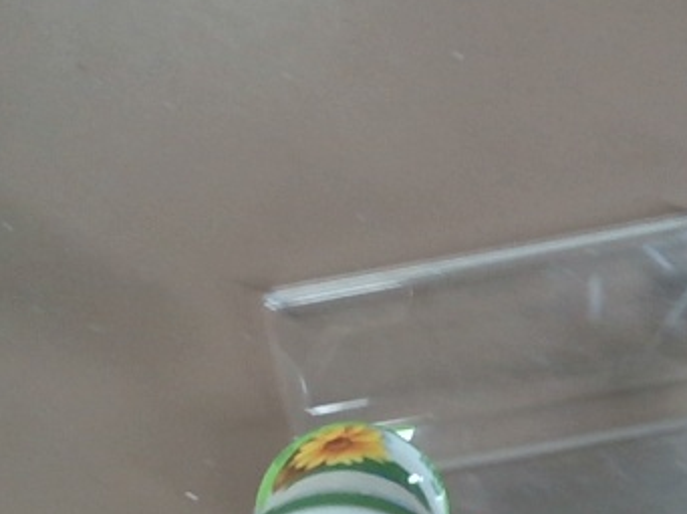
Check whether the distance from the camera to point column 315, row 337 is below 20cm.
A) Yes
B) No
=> B
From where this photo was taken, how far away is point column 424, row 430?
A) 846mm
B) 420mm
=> B
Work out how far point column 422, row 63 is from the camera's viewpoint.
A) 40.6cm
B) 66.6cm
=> A
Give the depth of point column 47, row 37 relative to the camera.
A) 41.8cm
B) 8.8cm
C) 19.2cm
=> A
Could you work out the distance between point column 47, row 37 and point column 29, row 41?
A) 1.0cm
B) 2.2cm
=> A
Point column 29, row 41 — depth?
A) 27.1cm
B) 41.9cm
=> B
